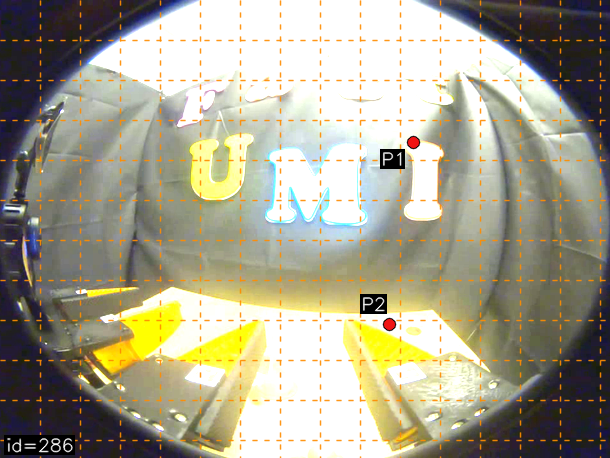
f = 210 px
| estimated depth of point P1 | 57.5 cm. |
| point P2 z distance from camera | 55.4 cm. |
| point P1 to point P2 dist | 69.9 cm. |
